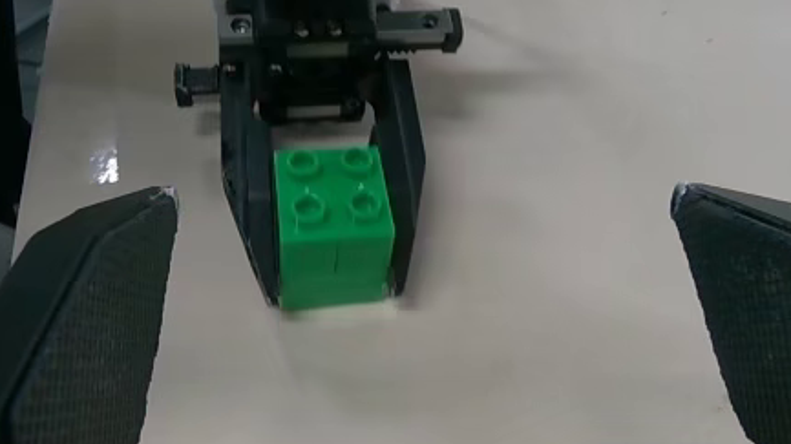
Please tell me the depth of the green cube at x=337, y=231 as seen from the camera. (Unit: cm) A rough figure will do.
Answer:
19cm
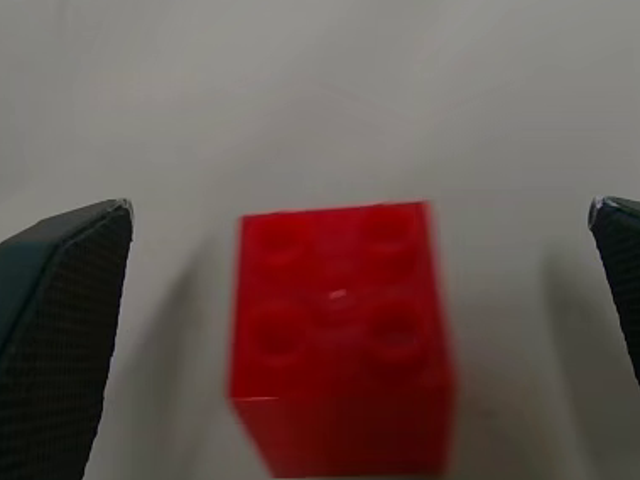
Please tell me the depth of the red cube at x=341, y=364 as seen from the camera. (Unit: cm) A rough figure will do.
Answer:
9cm
